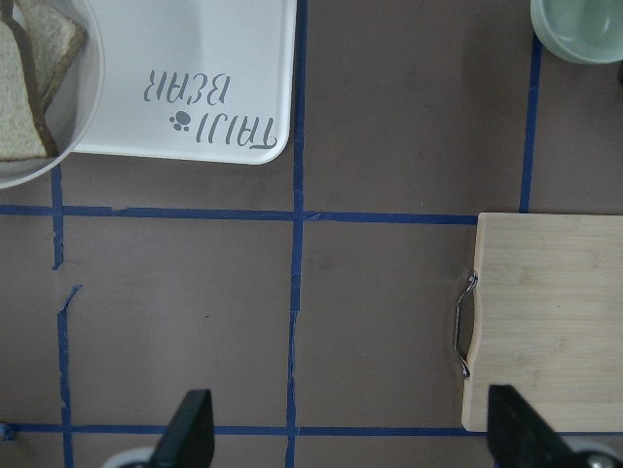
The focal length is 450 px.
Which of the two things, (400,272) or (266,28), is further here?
(400,272)

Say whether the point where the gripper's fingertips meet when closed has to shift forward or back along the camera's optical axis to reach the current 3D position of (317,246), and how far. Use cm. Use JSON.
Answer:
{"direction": "forward", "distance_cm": 31.6}

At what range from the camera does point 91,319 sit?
475 millimetres

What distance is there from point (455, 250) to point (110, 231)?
1.179ft

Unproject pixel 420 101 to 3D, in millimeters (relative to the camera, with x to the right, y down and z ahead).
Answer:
(108, -134, 459)

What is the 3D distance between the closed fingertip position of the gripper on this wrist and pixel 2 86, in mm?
313

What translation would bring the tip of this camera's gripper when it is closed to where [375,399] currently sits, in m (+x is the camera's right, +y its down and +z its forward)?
(0.056, 0.125, 0.341)

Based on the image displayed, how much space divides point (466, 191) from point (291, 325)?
232 mm

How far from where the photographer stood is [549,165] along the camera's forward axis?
0.47 metres

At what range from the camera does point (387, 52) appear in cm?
45.2

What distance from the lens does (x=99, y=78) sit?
34.0 centimetres

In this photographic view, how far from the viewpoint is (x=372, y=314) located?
488 millimetres

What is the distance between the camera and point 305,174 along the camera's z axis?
46.6cm

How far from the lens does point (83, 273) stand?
18.44 inches

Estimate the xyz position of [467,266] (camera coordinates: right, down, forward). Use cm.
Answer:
(16.4, 3.5, 48.3)

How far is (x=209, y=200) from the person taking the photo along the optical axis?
1.528 feet

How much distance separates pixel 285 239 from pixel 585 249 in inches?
12.25

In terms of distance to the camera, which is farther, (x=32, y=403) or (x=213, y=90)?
(x=32, y=403)

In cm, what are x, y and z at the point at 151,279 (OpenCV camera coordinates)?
(-16.9, 4.7, 47.3)

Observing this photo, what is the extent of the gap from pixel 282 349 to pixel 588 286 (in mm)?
329

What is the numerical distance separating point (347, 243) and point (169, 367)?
23.2 centimetres

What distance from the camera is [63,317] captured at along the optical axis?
0.47 metres

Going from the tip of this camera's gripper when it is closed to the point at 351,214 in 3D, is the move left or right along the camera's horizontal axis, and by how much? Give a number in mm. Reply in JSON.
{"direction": "right", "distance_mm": 28}

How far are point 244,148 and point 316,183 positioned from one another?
0.08 meters
